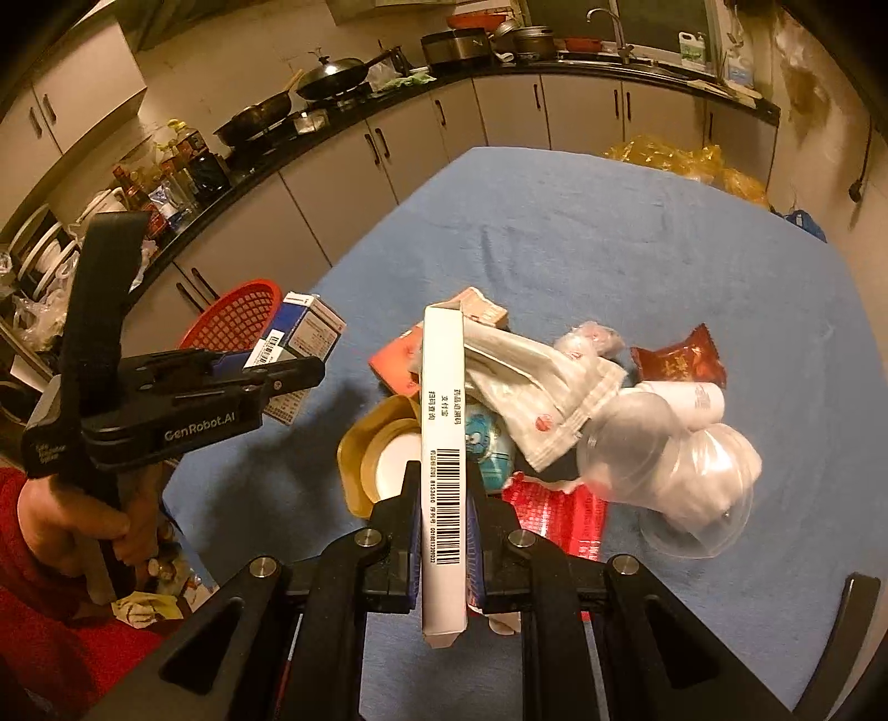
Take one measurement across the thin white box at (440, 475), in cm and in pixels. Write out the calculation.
Real span ≈ 1.4 cm
Opposite edges: (421, 476), (465, 475)
Span in the image = √((465 - 421)² + (476 - 475)²) = 44 px
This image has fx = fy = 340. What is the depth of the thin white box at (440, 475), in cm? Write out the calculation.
Distance from the camera = focal length × real span / span in the image = 340 × 1.4 / 44 = 10.8 cm
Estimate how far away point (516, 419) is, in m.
0.169
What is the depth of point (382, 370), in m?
0.238
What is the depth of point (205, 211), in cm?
64.1
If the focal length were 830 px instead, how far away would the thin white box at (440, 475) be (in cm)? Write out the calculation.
Distance from the camera = focal length × real span / span in the image = 830 × 1.4 / 44 = 26.4 cm
